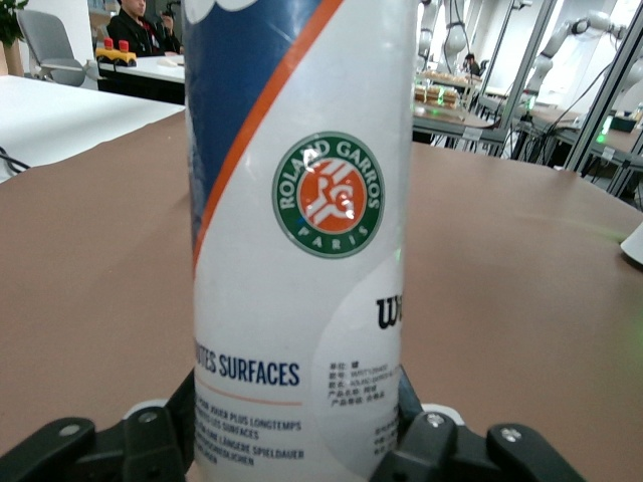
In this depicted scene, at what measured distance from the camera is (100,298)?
14.16 inches

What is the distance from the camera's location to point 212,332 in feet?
0.330

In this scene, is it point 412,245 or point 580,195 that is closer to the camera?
point 412,245

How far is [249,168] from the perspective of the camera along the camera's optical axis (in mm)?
91

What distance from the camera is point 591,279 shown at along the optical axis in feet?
1.851

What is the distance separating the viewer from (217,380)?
0.332ft

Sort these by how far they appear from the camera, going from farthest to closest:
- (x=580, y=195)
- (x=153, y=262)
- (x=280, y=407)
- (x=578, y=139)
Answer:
(x=578, y=139) > (x=580, y=195) > (x=153, y=262) > (x=280, y=407)

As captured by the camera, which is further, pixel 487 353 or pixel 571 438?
pixel 487 353

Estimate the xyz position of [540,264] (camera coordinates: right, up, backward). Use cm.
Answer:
(32.4, -2.9, -58.2)

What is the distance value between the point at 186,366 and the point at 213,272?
9.55 inches

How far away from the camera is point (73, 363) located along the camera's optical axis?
0.293m

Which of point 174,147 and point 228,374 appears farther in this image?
point 174,147

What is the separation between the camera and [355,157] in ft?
0.306

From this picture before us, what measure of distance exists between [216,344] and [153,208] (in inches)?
19.40

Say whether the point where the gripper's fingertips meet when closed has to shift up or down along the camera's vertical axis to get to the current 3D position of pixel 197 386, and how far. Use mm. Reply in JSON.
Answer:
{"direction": "up", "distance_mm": 22}

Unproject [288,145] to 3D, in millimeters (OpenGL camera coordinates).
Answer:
(-8, 23, -90)

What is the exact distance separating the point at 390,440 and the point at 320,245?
2.51 inches

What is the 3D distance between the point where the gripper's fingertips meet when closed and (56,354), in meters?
0.237

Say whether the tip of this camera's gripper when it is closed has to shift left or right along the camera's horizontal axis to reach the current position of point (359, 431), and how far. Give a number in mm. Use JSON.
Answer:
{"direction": "right", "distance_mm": 19}

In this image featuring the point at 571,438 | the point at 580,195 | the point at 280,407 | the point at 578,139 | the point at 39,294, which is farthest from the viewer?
the point at 578,139

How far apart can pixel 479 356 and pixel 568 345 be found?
11.8cm

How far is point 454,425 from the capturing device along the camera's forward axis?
111 mm

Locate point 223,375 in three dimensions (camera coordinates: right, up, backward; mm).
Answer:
(-26, -33, -100)

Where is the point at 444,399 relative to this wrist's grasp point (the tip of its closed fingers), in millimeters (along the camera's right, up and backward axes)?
(110, -65, -157)

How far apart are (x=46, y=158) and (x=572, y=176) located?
1.317 m

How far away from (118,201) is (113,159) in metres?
0.189

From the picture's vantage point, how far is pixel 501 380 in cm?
35.1
